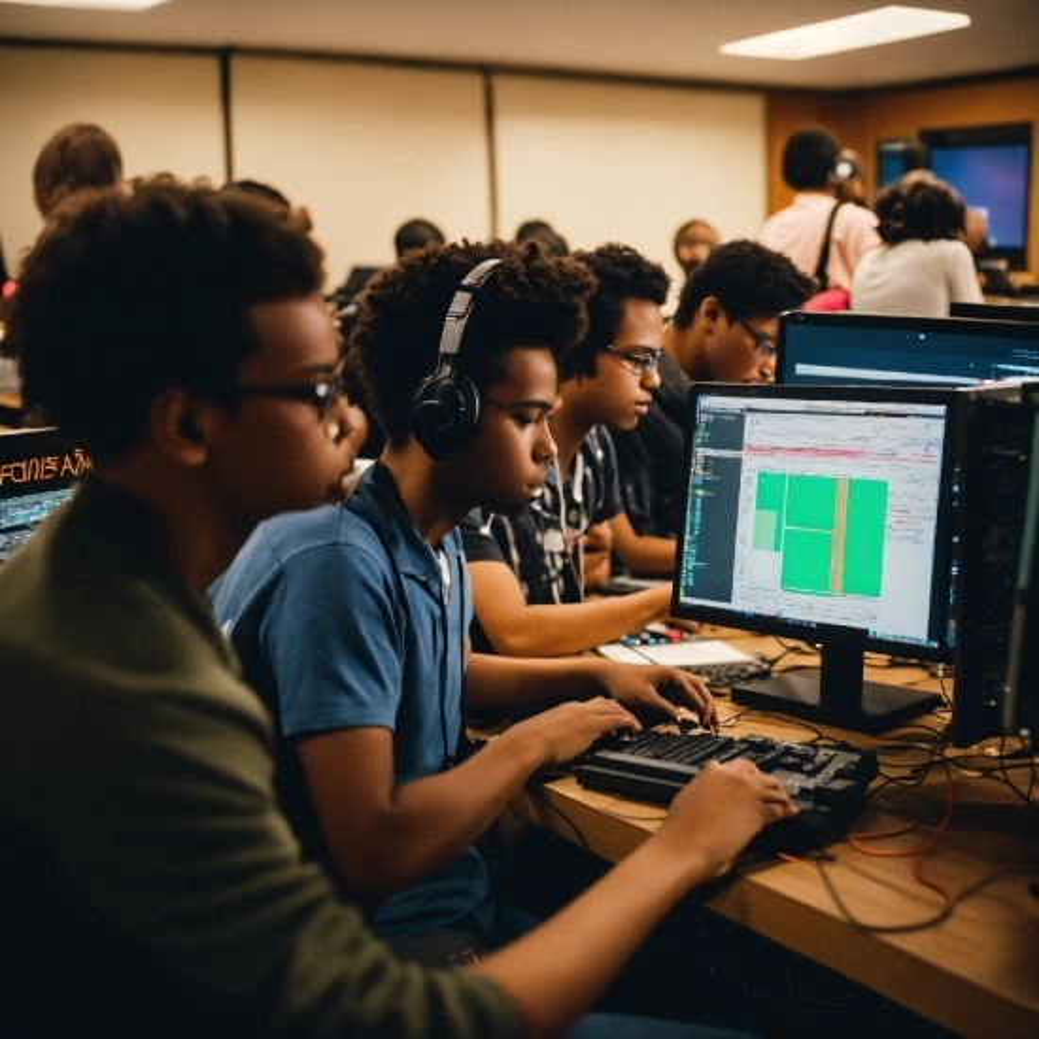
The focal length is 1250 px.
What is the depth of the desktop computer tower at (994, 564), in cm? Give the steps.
Edge pixels: (1000, 387), (980, 741)
True size ≈ 38.0 cm
Apparent size = sqrt((1000 - 980)^2 + (741 - 387)^2) = 355 px
Depth = focal length * true size / apparent size = 1250 * 38.0 / 355 = 133.8 cm
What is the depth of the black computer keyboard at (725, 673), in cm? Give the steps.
Edge pixels: (686, 671), (769, 663)
True size ≈ 13.0 cm
Apparent size = sqrt((769 - 686)^2 + (671 - 663)^2) = 83 px
Depth = focal length * true size / apparent size = 1250 * 13.0 / 83 = 195.8 cm
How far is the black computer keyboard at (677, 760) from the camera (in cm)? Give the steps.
Edge pixels: (572, 769), (864, 803)
True size ≈ 34.3 cm
Apparent size = sqrt((864 - 572)^2 + (803 - 769)^2) = 294 px
Depth = focal length * true size / apparent size = 1250 * 34.3 / 294 = 145.8 cm
